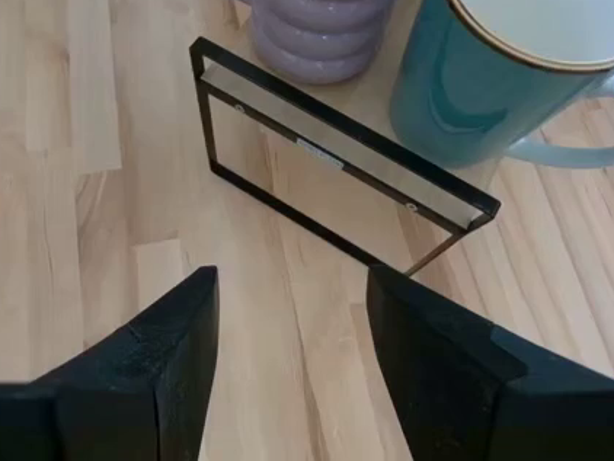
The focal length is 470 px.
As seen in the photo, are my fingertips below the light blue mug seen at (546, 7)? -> Yes.
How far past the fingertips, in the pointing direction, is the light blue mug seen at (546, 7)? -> The approach depth from the fingertips to the light blue mug is about 11.4 centimeters.
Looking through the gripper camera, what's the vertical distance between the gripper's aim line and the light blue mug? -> In the tool frame, the light blue mug's up/down displacement from the approach line is 6.3 centimeters up.
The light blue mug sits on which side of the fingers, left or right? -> For alignment with the light blue mug, the direction of travel is right.
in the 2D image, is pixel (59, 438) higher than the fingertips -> No.
